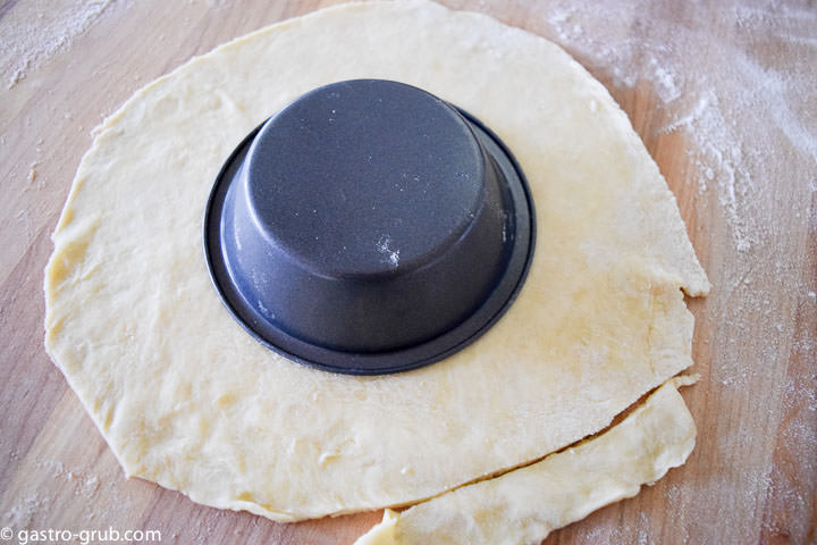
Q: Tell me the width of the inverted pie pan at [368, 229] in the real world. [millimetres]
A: About 129mm.
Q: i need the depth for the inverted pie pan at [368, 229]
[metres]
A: Roughly 0.328m.
